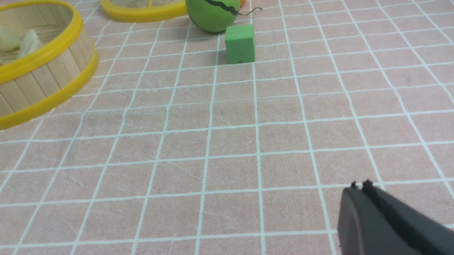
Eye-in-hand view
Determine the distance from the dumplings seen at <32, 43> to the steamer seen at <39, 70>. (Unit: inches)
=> Approximately 3.0 inches.
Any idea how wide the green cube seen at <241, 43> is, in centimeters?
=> roughly 3.5 centimeters
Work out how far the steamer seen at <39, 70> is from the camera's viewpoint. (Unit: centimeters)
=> Approximately 35.9 centimeters.
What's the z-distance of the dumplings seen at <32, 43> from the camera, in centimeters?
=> 40.9 centimeters or so.
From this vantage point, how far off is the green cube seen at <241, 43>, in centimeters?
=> Maybe 39.0 centimeters.
